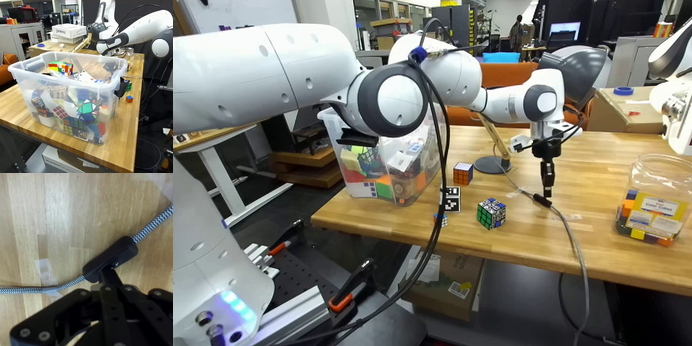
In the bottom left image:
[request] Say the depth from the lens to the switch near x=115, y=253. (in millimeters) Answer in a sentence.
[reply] The range from the camera to the switch near x=115, y=253 is 164mm.
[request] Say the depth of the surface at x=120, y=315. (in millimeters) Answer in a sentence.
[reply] The range from the camera to the surface at x=120, y=315 is 93mm.
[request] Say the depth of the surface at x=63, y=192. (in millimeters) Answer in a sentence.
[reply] The range from the camera to the surface at x=63, y=192 is 160mm.
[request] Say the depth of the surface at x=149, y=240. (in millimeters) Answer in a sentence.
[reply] The range from the camera to the surface at x=149, y=240 is 168mm.
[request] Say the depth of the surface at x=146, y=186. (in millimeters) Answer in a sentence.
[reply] The range from the camera to the surface at x=146, y=186 is 149mm.
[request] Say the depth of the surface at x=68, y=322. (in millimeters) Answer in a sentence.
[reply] The range from the camera to the surface at x=68, y=322 is 104mm.
